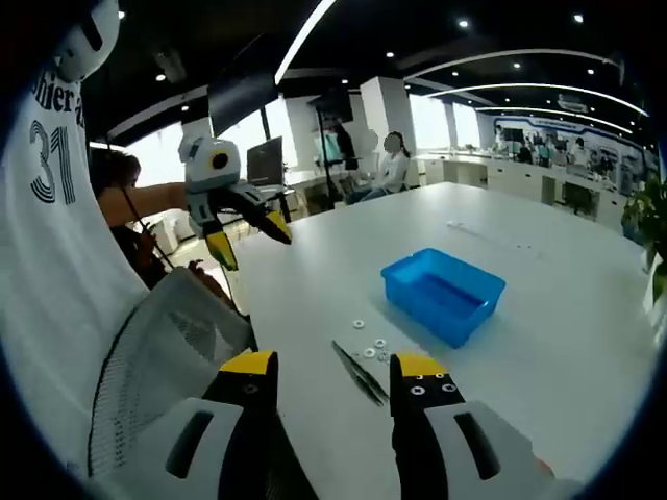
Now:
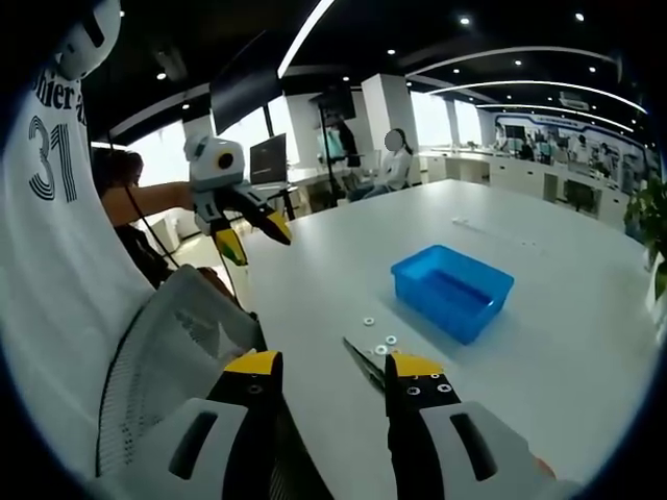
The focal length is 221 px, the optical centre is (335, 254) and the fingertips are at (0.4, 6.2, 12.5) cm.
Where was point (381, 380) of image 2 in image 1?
[368, 382]
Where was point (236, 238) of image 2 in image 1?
[227, 242]
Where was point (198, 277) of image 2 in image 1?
[192, 279]
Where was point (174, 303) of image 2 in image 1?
[167, 305]
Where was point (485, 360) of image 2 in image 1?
[477, 363]
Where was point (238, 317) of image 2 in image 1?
[231, 318]
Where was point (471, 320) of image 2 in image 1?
[462, 323]
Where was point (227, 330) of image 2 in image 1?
[221, 331]
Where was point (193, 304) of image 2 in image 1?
[186, 306]
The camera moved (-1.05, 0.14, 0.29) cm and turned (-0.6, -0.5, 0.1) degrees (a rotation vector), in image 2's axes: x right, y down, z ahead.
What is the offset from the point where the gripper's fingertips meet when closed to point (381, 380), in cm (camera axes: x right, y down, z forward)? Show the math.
Same point in image 1: (368, 382)
Lens distortion: large, but it has little effect on this depth
Without the rotation = (368, 382) rotated by (0.6, 0.5, -0.1) degrees = (370, 379)
Parallax in x = 370 - 381 = -11 px
Pixels from centre = 370 - 335 = 35 px
Depth = (focal length * move right - pixels from centre * move ahead) / parallax = (221 * (-1.05) - 35 * 0.29) / (-11) = (-232.05 - 10.15) / (-11) = -242.2 / (-11) = 22.0 cm
Right of the camera: about 5.2 cm
Down from the camera: about 14.4 cm
From the fingertips = (right, down, depth) - fingertips = (5.2, 14.4, 22.0) - (0.4, 6.2, 12.5) = (4.8, 8.2, 9.5) cm
Between the fingers? no
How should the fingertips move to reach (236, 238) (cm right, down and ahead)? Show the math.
Same point in image 1: (227, 242)
Lens distortion: small
Without the rotation = (227, 242) rotated by (0.6, 0.5, -0.1) degrees = (229, 240)
Parallax in x = 229 - 236 = -7 px, too small to triangulate
Depth by eye: about 23.3 cm
Right of the camera: about -11.4 cm
Down from the camera: about -1.9 cm
From the fingertips = (right, down, depth) - fingertips = (-11.4, -1.9, 23.3) - (0.4, 6.2, 12.5) = (-11.8, -8.1, 10.8) cm
Between the fingers? no
